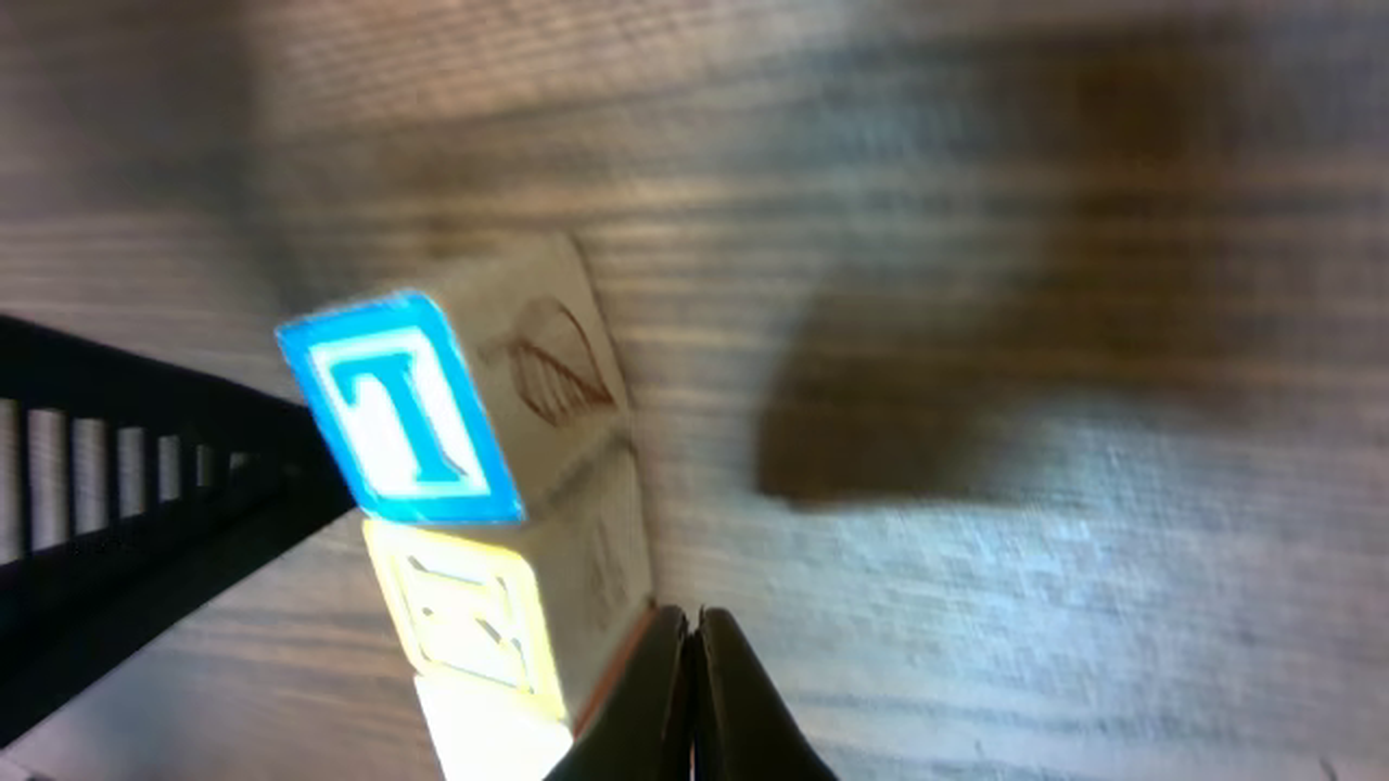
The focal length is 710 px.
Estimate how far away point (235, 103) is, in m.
0.122
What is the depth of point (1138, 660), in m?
0.096
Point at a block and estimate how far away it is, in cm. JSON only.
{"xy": [456, 369], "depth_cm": 8.3}
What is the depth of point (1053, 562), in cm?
9.5
